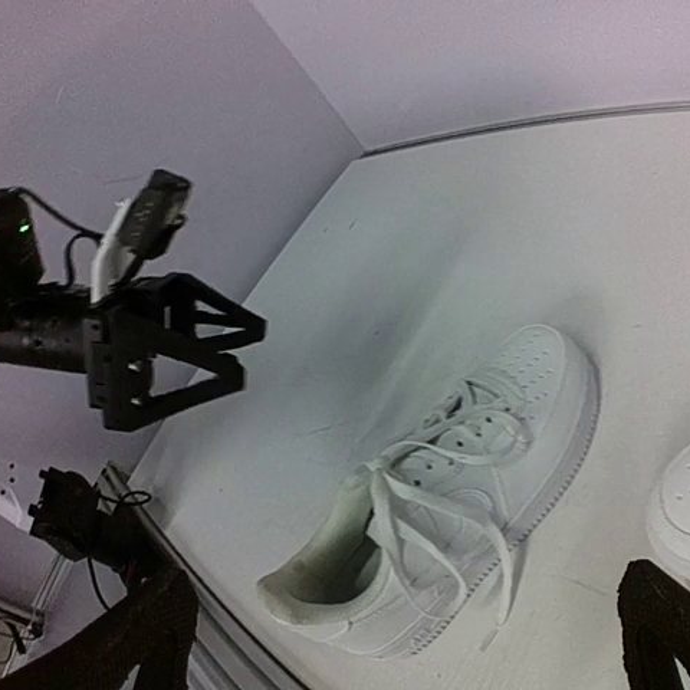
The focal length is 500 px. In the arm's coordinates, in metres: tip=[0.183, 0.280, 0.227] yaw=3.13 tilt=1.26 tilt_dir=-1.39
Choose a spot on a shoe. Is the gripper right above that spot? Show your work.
Shoe: pixel (429, 516)
Spot straight below the gripper: (612, 655)
Offset right in the image ≈ -0.077 m
Offset up in the image ≈ 0.087 m
Image right, in the arm's axes = (cos(yaw), sin(yaw)) = (cos(3.13), sin(3.13)) = (-1.000, 0.012)
Image up, in the arm's axes = (-sin(yaw), cos(yaw)) = (-0.012, -1.000)
Move = offset right · image right + offset up · image up = -0.077 · (-1.000, 0.012) + 0.087 · (-0.012, -1.000) = (0.076, -0.088) m
Goal = tip + move = (0.183, 0.280) + (0.076, -0.088) = (0.259, 0.192) m
Distance to move = √(0.076² + (-0.088)²) = 0.116 m
Lined up (within 0.02 m)? 0.116 ≥ 0.02, so no
